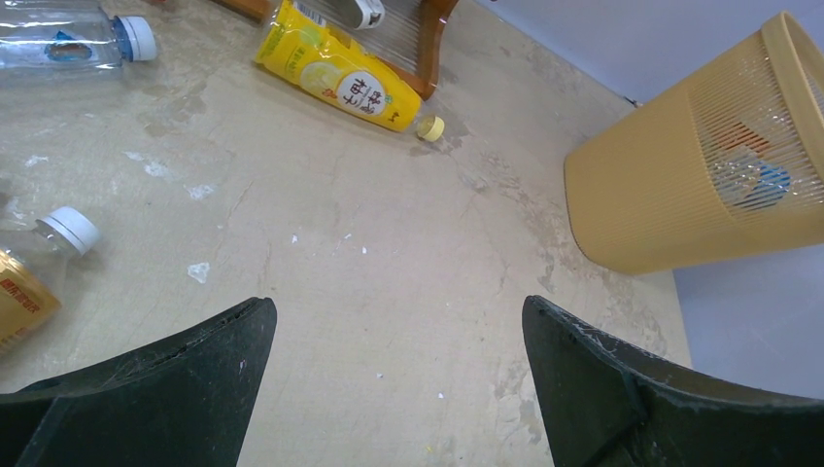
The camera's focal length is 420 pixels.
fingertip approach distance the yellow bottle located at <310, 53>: 30.4cm.
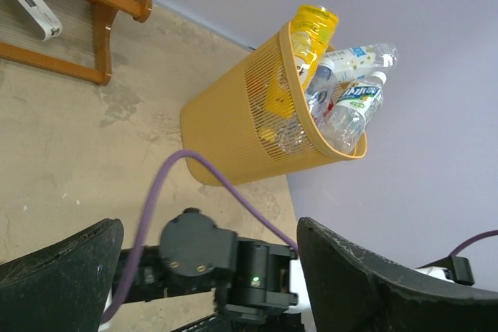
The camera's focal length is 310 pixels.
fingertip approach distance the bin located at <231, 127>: 35.4cm.
